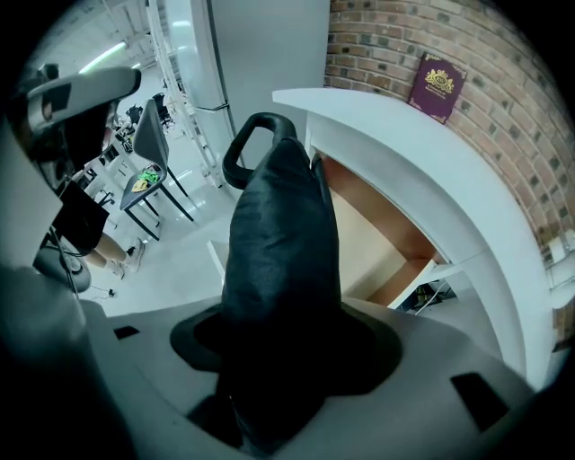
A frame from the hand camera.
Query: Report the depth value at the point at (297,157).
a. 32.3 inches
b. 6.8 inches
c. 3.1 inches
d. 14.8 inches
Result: c
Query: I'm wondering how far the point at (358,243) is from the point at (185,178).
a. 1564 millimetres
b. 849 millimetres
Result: a
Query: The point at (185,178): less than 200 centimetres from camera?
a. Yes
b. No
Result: a
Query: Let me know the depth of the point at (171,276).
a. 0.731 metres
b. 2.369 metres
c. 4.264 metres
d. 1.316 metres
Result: a
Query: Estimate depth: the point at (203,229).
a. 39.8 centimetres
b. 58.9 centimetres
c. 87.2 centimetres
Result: c
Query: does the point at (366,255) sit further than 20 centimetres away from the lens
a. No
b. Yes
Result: b
